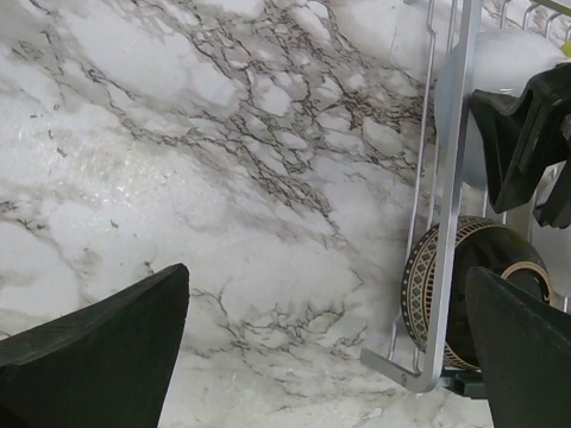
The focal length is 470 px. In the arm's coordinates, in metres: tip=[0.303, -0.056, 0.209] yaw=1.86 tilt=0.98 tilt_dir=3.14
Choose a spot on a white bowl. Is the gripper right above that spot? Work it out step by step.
White bowl: pixel (508, 57)
Where the gripper would land: (227, 257)
Gap right in the image ≈ 0.159 m
Gap up in the image ≈ 0.130 m
Image right, in the arm's axes = (cos(yaw), sin(yaw)) = (cos(1.86), sin(1.86)) = (-0.285, 0.958)
Image up, in the arm's axes = (-sin(yaw), cos(yaw)) = (-0.958, -0.285)
Move = gap right * image right + gap up * image up = 0.159 * (-0.285, 0.958) + 0.130 * (-0.958, -0.285) = (-0.170, 0.115) m
Target = tip + move = (0.303, -0.056) + (-0.170, 0.115) = (0.133, 0.059) m
Distance to move = sqrt((-0.170)^2 + 0.115^2) = 0.205 m
Lined up (within 0.02 m)? 0.205 >= 0.02, so no
